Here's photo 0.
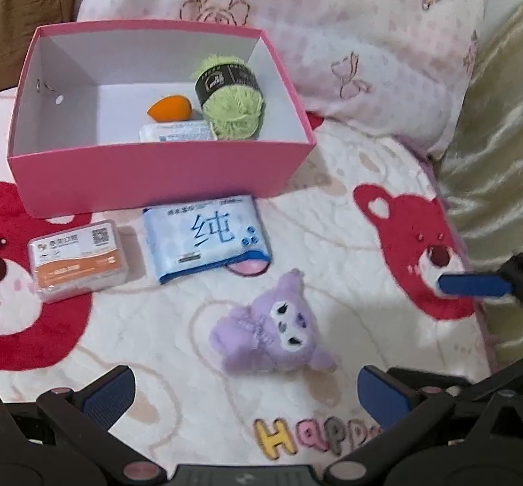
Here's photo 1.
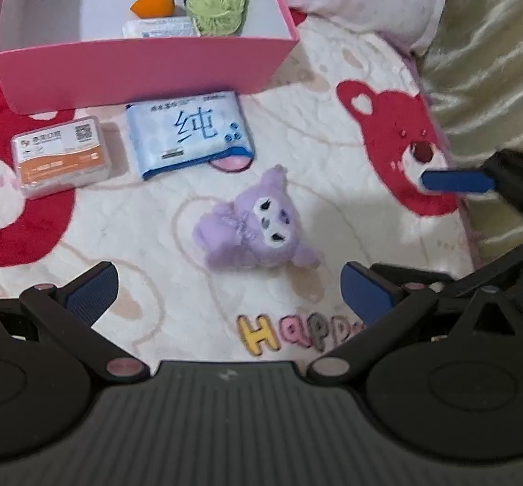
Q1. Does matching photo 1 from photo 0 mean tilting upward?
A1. no

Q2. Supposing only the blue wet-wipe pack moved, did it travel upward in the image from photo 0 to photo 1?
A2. yes

